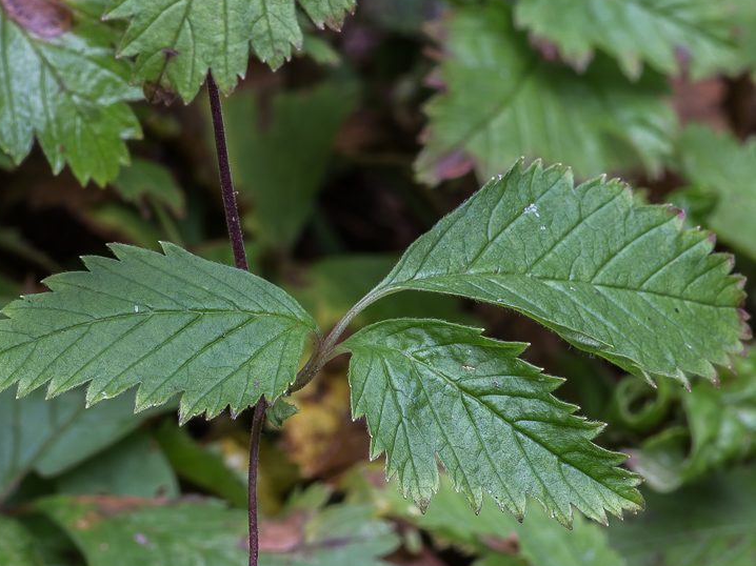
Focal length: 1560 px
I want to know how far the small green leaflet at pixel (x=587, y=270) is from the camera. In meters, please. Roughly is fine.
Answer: Somewhere near 0.13 m.
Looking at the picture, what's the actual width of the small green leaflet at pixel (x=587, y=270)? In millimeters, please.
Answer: 13 mm wide.
